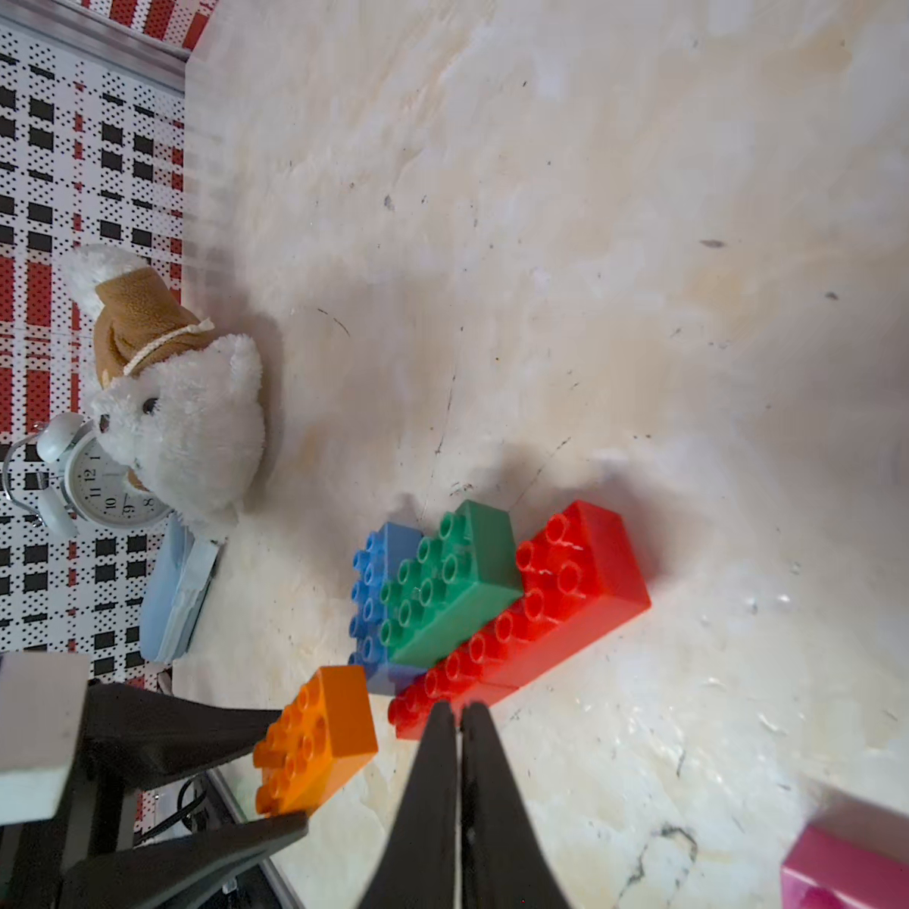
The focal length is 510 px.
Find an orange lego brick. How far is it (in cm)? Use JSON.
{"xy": [321, 743], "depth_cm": 19.2}
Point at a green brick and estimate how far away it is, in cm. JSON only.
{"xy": [457, 585], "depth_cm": 17.4}
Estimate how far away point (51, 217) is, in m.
0.598
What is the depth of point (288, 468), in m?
0.372
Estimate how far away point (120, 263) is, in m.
0.396
